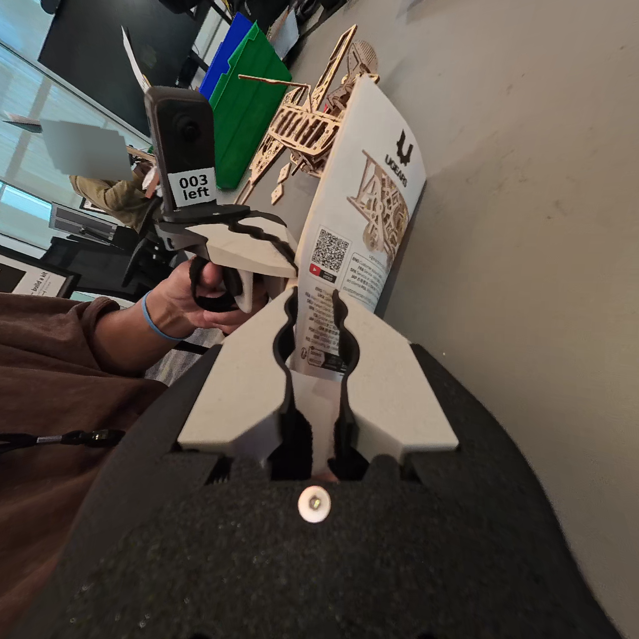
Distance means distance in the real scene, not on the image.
Measure point (84, 226) to point (49, 17), straight line. Straight line: 381 cm.
I want to know how far point (240, 304) is from the camera. 20 cm from the camera.
Estimate depth: point (572, 534). Close to 10 cm.
Point (575, 31) is how far from point (572, 534)? Roughly 27 cm.
Quick check: how far is point (375, 144) from point (240, 304)? My estimate is 14 cm.
Identify whichever of point (84, 226) and point (375, 144) lies farther from the camera. Point (84, 226) is further.
